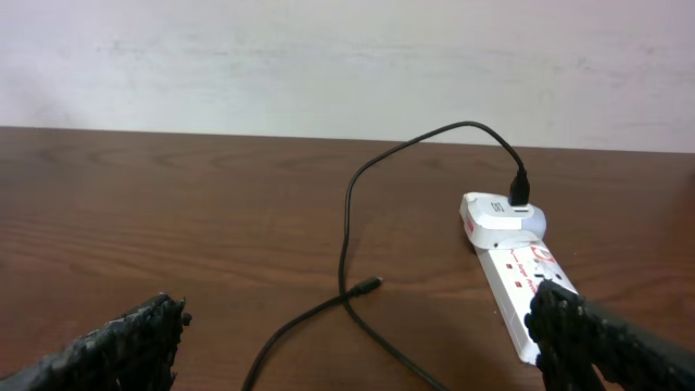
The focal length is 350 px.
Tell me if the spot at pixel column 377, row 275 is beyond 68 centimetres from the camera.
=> No
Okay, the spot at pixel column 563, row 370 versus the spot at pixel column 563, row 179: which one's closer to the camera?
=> The spot at pixel column 563, row 370
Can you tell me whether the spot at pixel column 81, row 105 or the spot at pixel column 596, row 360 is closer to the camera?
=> The spot at pixel column 596, row 360
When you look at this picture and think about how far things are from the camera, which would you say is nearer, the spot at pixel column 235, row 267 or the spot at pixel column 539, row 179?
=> The spot at pixel column 235, row 267
